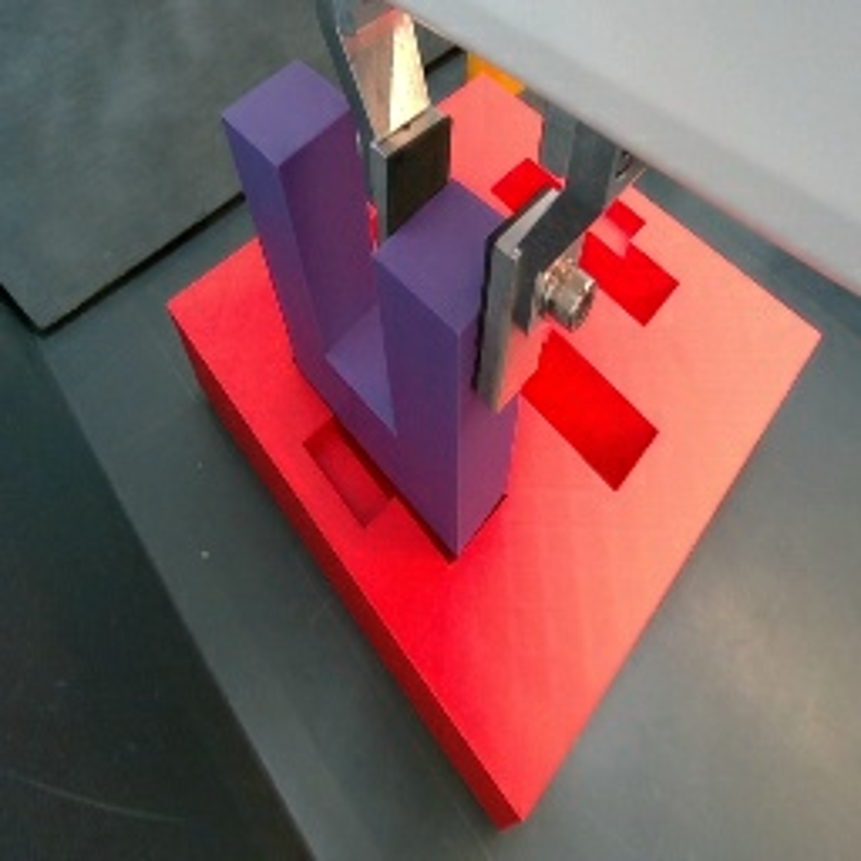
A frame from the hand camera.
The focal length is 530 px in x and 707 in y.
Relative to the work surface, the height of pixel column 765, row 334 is 0.05 meters.
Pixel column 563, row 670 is 0.05 meters above the work surface.
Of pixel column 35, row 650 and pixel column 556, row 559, pixel column 556, row 559 is lower.
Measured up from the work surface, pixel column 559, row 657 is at 0.05 meters.
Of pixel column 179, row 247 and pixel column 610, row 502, pixel column 179, row 247 is lower.
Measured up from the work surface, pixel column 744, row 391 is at 0.05 meters.
